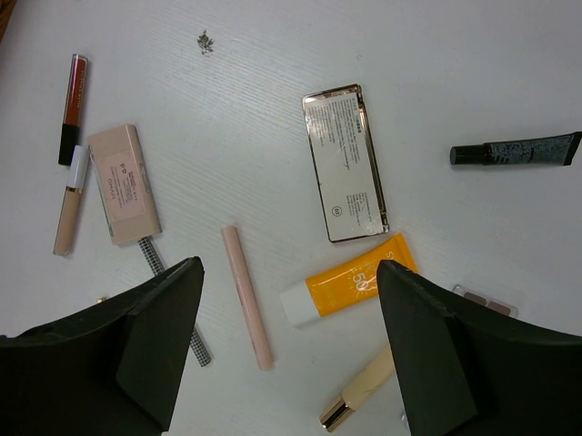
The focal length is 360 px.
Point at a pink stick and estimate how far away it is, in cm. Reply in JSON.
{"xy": [245, 296], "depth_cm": 31.3}
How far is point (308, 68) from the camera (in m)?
0.31
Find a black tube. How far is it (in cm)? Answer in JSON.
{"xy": [515, 150], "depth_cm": 27.9}
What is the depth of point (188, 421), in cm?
32.7
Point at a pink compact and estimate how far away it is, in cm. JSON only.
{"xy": [124, 183], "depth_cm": 32.2}
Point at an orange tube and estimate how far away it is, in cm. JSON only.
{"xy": [360, 287], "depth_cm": 29.3}
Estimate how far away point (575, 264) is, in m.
0.29
